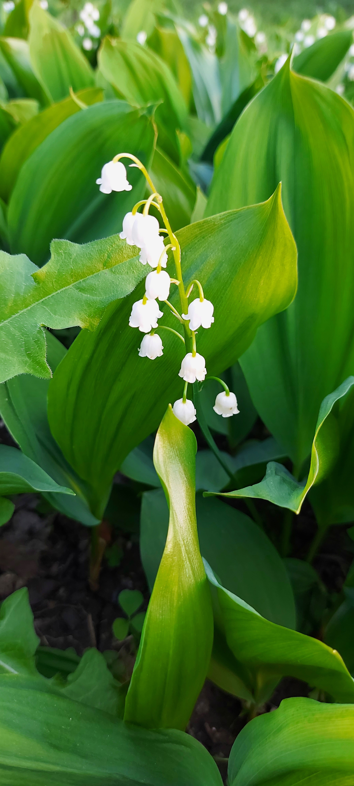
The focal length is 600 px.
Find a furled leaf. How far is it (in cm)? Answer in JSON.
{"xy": [136, 380], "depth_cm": 20.0}
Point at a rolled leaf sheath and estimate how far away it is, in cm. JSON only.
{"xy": [173, 597], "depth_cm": 15.4}
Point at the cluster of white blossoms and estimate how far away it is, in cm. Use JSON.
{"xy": [162, 285], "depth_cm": 15.6}
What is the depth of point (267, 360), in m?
0.239
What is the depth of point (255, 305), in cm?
19.3
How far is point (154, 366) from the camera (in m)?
0.198
